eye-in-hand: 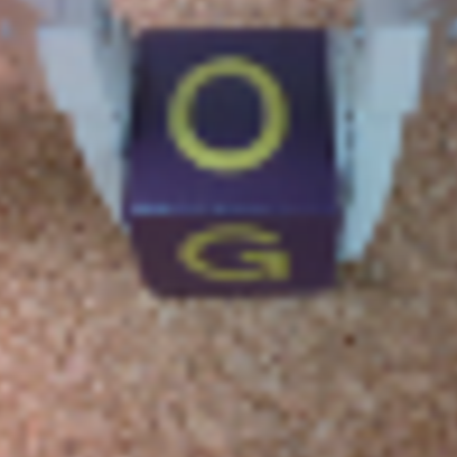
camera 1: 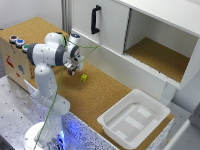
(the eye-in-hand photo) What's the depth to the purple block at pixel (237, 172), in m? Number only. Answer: 0.163
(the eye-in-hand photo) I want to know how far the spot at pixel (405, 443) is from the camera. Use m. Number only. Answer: 0.170
